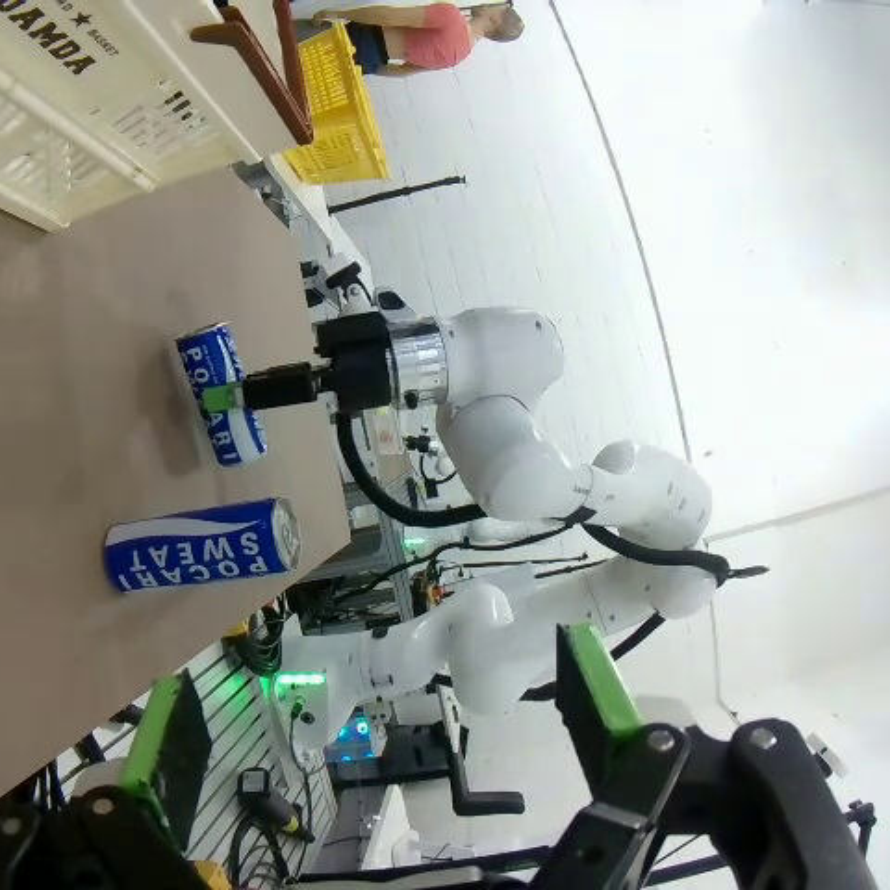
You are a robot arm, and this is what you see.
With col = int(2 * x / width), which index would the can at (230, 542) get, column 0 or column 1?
Column 0
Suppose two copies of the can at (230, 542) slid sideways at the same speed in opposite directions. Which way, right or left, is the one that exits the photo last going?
Right
